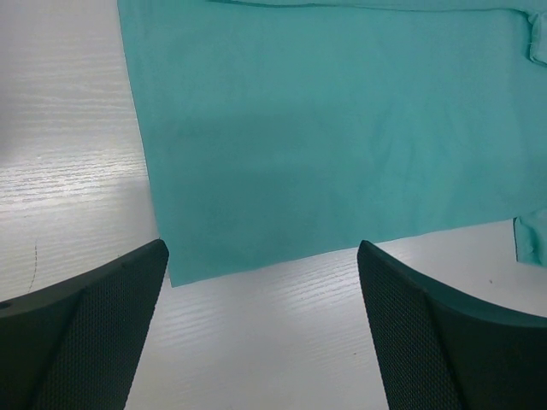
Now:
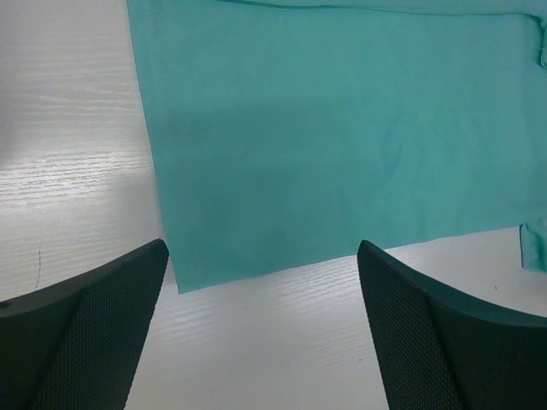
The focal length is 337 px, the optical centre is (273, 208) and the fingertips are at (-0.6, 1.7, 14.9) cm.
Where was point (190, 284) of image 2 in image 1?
[184, 278]
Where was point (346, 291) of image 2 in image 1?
[339, 285]
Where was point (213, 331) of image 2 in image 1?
[207, 325]
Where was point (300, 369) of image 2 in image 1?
[294, 363]
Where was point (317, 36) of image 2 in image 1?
[305, 35]
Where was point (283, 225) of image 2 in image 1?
[276, 221]
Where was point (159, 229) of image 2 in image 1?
[152, 222]
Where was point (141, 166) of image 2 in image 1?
[134, 162]
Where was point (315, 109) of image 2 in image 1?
[306, 108]
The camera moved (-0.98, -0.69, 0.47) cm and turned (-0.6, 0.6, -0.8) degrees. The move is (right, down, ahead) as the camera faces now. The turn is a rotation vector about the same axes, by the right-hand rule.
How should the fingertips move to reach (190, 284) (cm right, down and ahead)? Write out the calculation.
Match in image 1: (184, 278)
Lens distortion: small
With the camera's turn undone = (184, 278) rotated by (0.6, -0.6, 0.8) degrees = (179, 273)
Shift in x = 179 − 190 = -11 px
Pixels from centre = 179 − 273 = -94 px
Depth = (focal length × move right − pixels from centre × move ahead) ÷ shift = (337 × (-0.98) − (-94) × 0.47) ÷ (-11) = (-330.26 − (-44.18)) ÷ (-11) = -286.08 ÷ (-11) = 26.0 cm
Right of the camera = (x − centre x) × depth ÷ focal length = (190 − 273) × 26.0 ÷ 337 = -6.4 cm
Down from the camera = (y − centre y) × depth ÷ focal length = (284 − 208) × 26.0 ÷ 337 = 5.9 cm
From the fingertips = (right, down, depth) − fingertips = (-6.4, 5.9, 26.0) − (-0.6, 1.7, 14.9) = (-5.8, 4.2, 11.1) cm
If I closed now, would that point be between the fingertips? no
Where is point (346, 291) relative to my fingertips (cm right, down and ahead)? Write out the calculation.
Match in image 1: (339, 285)
Lens distortion: small
With the camera's turn undone = (339, 285) rotated by (0.6, -0.6, 0.8) degrees = (334, 282)
Shift in x = 334 − 346 = -12 px
Pixels from centre = 334 − 273 = 61 px
Depth = (focal length × move right − pixels from centre × move ahead) ÷ shift = (337 × (-0.98) − 61 × 0.47) ÷ (-12) = (-330.26 − 28.67) ÷ (-12) = -358.93 ÷ (-12) = 29.9 cm
Right of the camera = (x − centre x) × depth ÷ focal length = (346 − 273) × 29.9 ÷ 337 = 6.5 cm
Down from the camera = (y − centre y) × depth ÷ focal length = (291 − 208) × 29.9 ÷ 337 = 7.4 cm
From the fingertips = (right, down, depth) − fingertips = (6.5, 7.4, 29.9) − (-0.6, 1.7, 14.9) = (7.1, 5.7, 15.0) cm
If I closed now, would that point be between the fingertips? no
